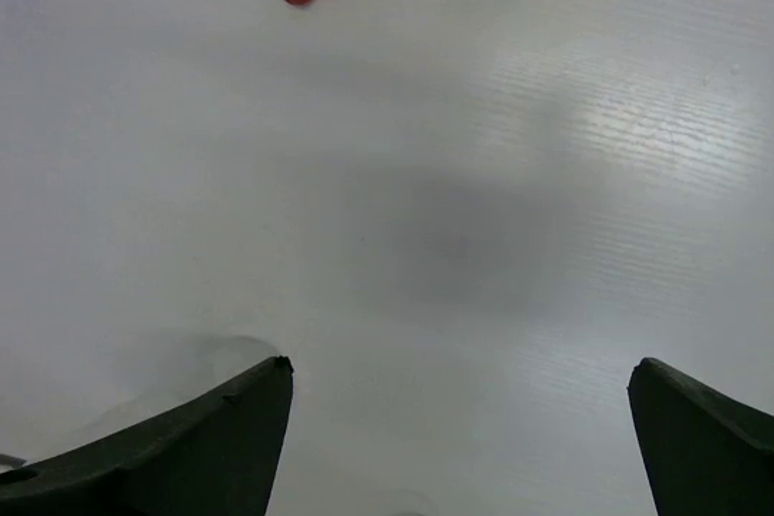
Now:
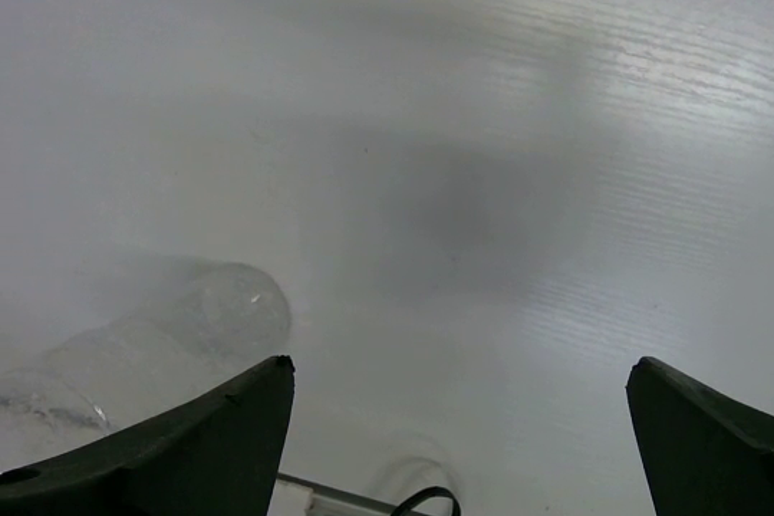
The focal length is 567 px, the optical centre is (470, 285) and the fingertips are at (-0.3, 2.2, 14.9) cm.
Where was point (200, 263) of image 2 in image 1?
[209, 336]
